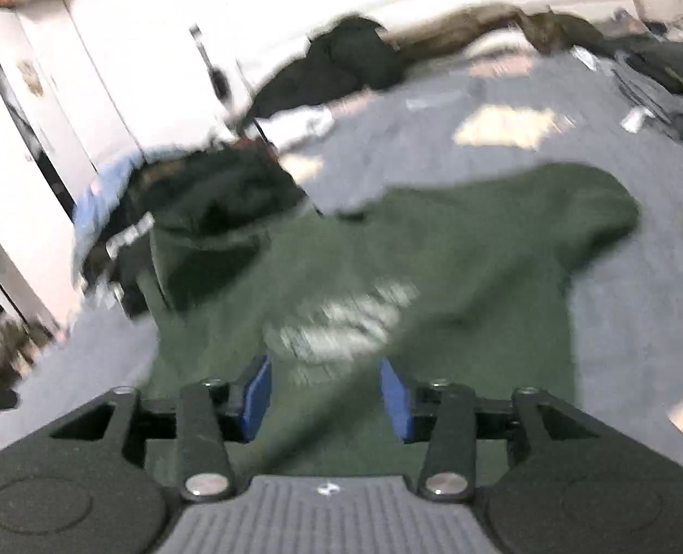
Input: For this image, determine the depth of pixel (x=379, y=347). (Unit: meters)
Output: ~0.366 m.
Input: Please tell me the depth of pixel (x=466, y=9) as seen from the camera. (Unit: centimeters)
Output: ~117.5 cm.
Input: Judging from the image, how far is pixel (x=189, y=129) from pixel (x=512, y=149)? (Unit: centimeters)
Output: ~202.5 cm.
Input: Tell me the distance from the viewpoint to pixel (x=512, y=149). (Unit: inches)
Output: ~24.9 in.
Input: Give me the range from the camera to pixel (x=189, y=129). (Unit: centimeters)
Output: ~215.3 cm.
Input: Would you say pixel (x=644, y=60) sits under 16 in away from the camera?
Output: No.
